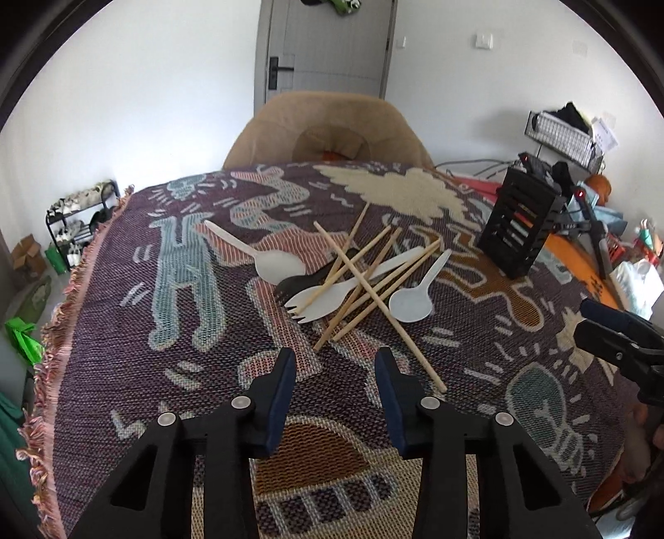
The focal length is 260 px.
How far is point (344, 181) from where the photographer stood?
412 millimetres

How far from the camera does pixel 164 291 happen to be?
0.200 meters

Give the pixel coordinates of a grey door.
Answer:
(328,45)

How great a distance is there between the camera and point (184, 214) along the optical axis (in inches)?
11.77

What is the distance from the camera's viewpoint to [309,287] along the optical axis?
0.202m

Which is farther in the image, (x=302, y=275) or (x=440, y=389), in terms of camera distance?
(x=302, y=275)

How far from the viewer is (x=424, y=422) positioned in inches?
2.80

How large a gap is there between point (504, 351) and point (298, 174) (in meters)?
0.412

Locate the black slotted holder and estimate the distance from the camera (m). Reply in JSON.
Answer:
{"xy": [518, 223], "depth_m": 0.237}

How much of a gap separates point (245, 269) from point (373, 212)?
0.193 m

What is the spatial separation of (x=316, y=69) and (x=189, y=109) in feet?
2.686

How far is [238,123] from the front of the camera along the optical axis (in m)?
1.271

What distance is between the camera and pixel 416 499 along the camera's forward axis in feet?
0.344

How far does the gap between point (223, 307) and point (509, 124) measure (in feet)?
3.747

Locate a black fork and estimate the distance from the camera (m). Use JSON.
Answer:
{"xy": [296, 284], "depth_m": 0.213}

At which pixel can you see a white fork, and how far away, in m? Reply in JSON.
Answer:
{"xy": [332, 296], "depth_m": 0.200}

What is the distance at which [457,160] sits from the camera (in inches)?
40.39

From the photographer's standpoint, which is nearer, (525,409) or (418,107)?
(525,409)

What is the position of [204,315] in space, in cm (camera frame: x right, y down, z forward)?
(-10.5, 2.2, 18.8)

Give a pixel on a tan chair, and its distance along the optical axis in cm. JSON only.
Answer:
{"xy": [332, 127], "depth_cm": 60.9}

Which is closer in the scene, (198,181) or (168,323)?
(168,323)

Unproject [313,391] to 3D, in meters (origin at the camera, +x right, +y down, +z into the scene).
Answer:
(-0.013, 0.066, 0.155)
